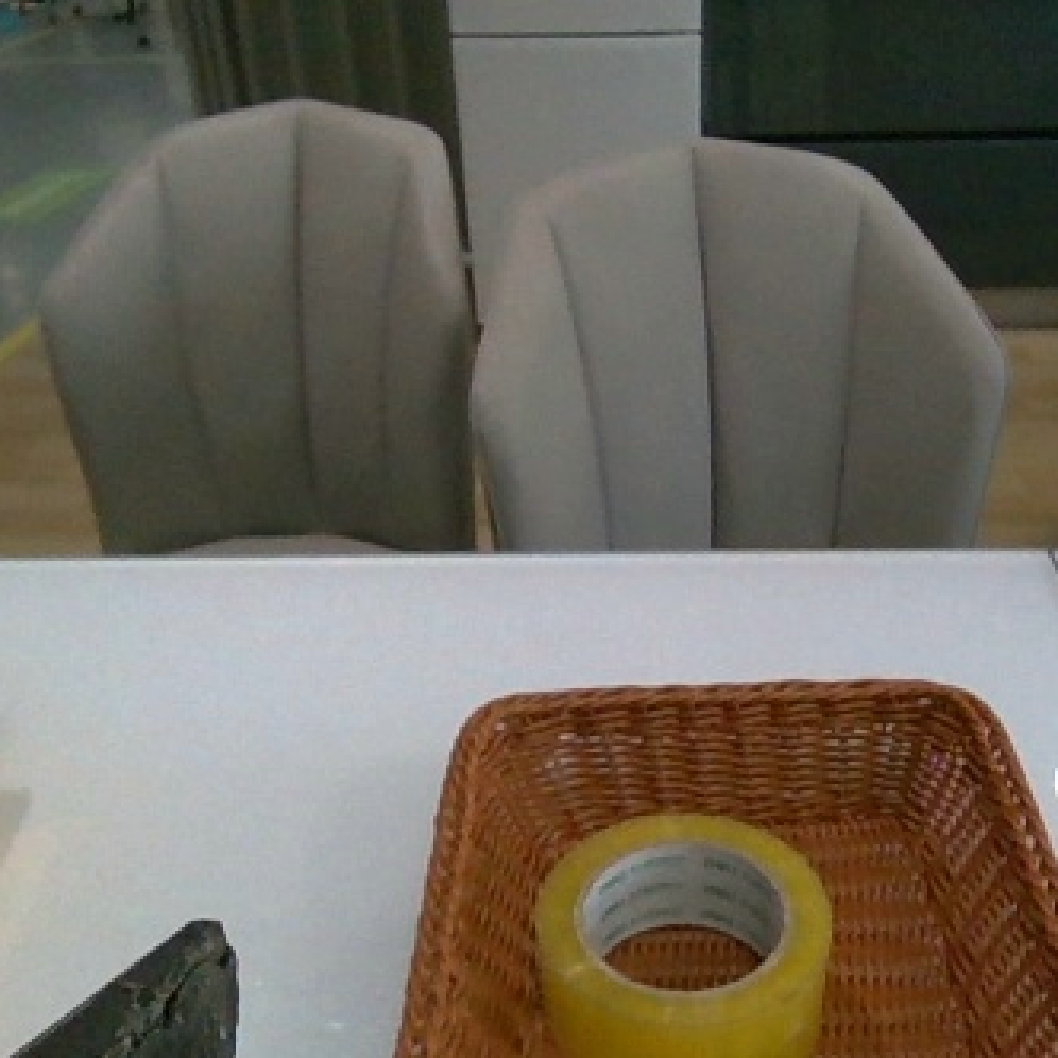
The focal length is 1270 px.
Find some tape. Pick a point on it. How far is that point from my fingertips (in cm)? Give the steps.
Where the fingertips would meet: at (756, 961), depth ≈ 10.0 cm
Tape: at (667, 1053), depth ≈ 44.3 cm
Forward = object depth − fingertip depth = 44.3 − 10.0 = 34.3 cm
Right of the fingertips ≈ -0.4 cm
Down from the fingertips ≈ 10.9 cm
Distance = √(forward² + right² + down²) = √(34.3² + (-0.4)² + 10.9²) = 36.0 cm
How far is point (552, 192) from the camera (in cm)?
108.3
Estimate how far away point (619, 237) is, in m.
1.07
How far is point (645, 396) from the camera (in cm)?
109.6
